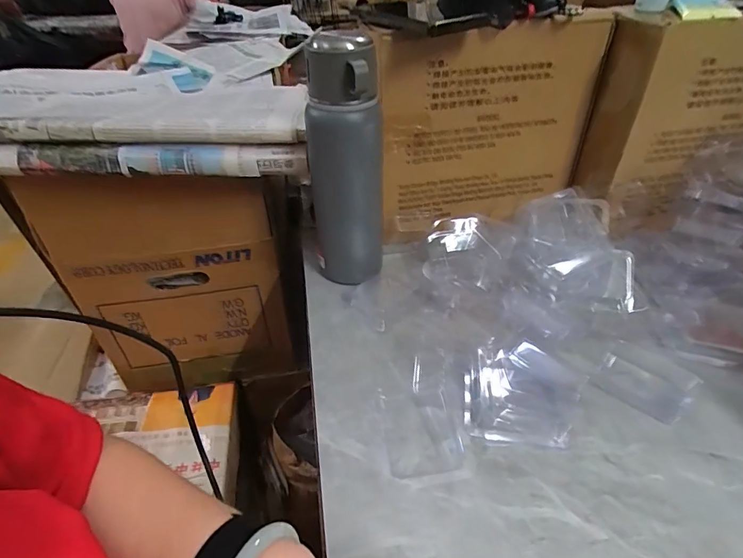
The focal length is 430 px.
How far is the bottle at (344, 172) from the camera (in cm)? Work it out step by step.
Edges: (341, 30), (349, 284)
Real size ≈ 28.1 cm
Apparent size = √((349 - 341)² + (284 - 30)²) = 254 px
Depth = focal length · real size / apparent size = 430 · 28.1 / 254 = 47.6 cm
